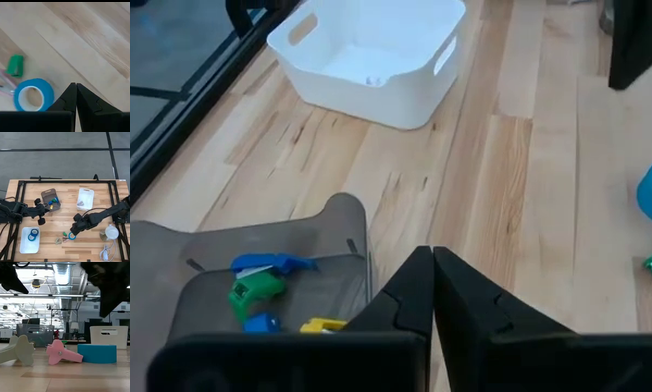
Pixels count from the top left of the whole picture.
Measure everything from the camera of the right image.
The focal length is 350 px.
- At what distance from the camera does the grey bin at column 198, row 304 appear (centimetres)?
- The z-distance from the camera to the grey bin at column 198, row 304 is 30.7 cm.
- What's the depth to the white bin at column 372, row 54 (centimetres)?
- Along the camera's viewing axis, the white bin at column 372, row 54 is 47.9 cm out.
- The spot at pixel column 327, row 137 or the spot at pixel column 350, row 221: which one is farther away from the camera?
- Checking the spot at pixel column 327, row 137 against the spot at pixel column 350, row 221, the farther from the camera turns out to be the spot at pixel column 327, row 137.
- i need the depth for the spot at pixel column 603, row 45
I need it in centimetres.
- From the lens, the spot at pixel column 603, row 45 is about 42.7 cm away.
- distance from camera to the spot at pixel column 186, row 207 (centimetres)?
- The distance between the lens and the spot at pixel column 186, row 207 is 37.7 cm.
- Tell me the distance from the viewpoint to the spot at pixel column 502, row 40. I need it in centimetres.
- Relative to the camera, the spot at pixel column 502, row 40 sits at a depth of 46.2 cm.
- Judge whether the spot at pixel column 198, row 136 lies more than 20 cm away from the camera. Write 1 for yes and 0 for no.
- 1
